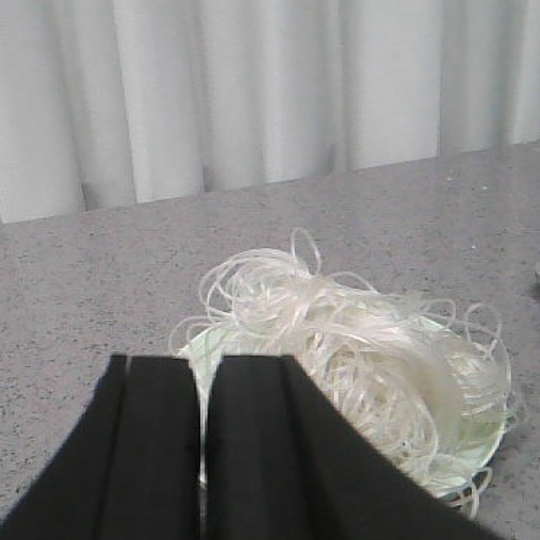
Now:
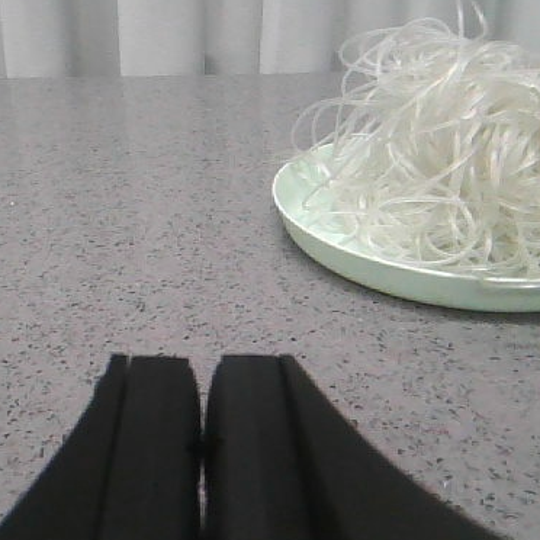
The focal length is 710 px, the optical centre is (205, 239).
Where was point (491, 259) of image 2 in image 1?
hidden
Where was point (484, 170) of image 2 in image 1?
hidden
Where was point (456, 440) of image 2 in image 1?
out of view
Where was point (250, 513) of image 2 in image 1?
on the gripper
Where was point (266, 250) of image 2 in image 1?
hidden
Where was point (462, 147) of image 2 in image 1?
hidden
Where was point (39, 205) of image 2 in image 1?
out of view
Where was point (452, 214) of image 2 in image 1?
hidden
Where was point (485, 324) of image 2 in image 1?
out of view
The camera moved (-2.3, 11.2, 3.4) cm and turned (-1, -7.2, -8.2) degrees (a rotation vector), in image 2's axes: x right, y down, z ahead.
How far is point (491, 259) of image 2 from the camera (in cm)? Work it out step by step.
Match in image 1: hidden, so can't triangulate
Depth by eye ≈ 28.2 cm
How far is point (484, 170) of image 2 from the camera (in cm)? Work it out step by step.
Match in image 1: hidden, so can't triangulate
Depth by eye ≈ 28.3 cm
